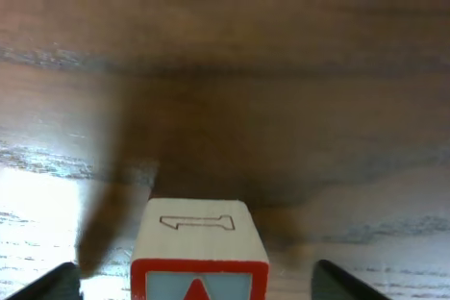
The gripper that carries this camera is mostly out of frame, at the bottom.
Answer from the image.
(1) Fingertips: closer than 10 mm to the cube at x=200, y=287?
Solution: No.
